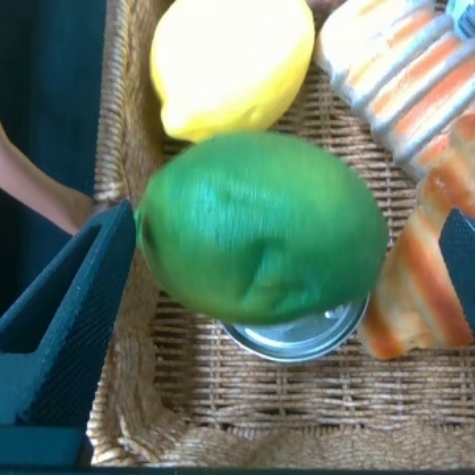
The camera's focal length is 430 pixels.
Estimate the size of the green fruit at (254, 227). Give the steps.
Physical span ≈ 7.1 cm
Edge pixels: (146, 257), (371, 195)
Span in the image = √((371 − 146)² + (257 − 195)²) = 233 px
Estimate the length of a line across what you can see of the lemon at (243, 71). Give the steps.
Physical span ≈ 6.8 cm
Edge pixels: (151, 71), (305, 71)
Span in the image = 305 − 151 = 154 px
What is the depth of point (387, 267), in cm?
18.0
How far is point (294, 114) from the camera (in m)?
0.229
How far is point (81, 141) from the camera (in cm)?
23.5
